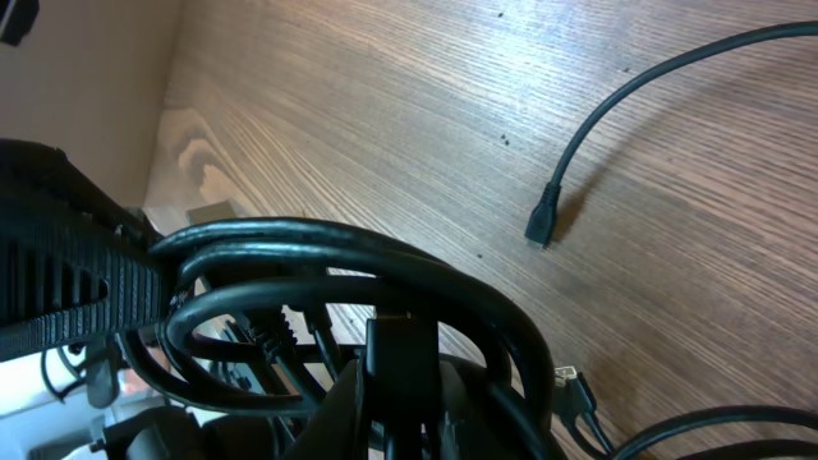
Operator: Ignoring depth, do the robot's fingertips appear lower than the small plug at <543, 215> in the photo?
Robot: Yes.
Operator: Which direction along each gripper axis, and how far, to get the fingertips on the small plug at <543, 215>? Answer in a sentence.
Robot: It's 8.4 cm to the right, 2.6 cm down and 16.2 cm forward in the gripper's frame.
